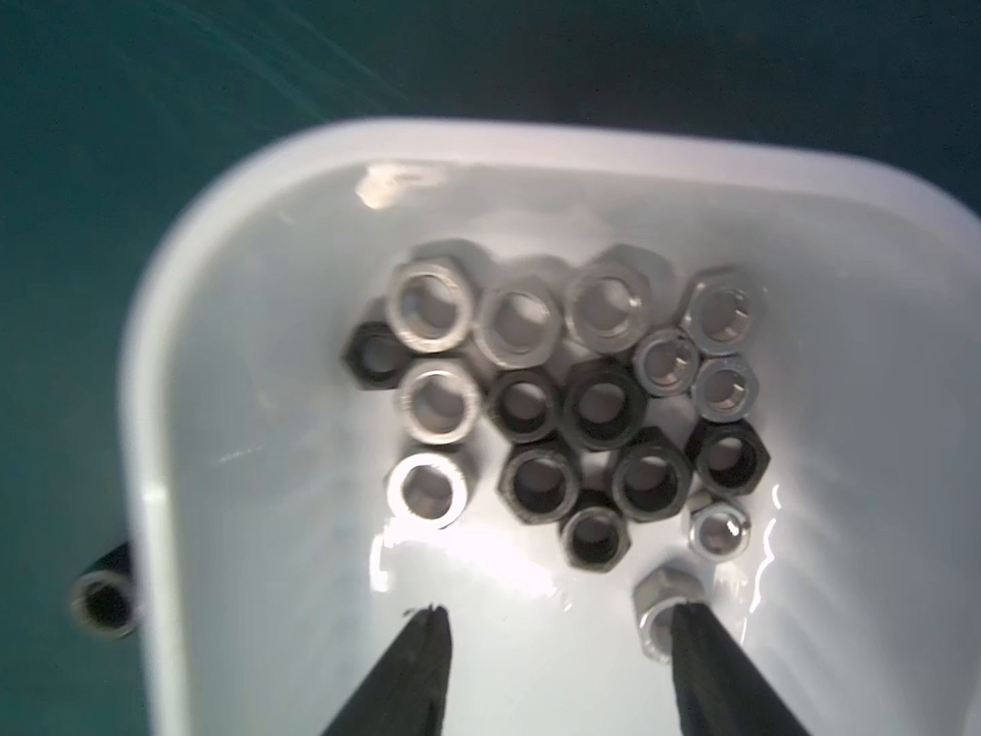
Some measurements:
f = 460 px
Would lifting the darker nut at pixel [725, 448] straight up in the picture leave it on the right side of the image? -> yes
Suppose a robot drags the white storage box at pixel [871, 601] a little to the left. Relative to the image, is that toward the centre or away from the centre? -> toward the centre
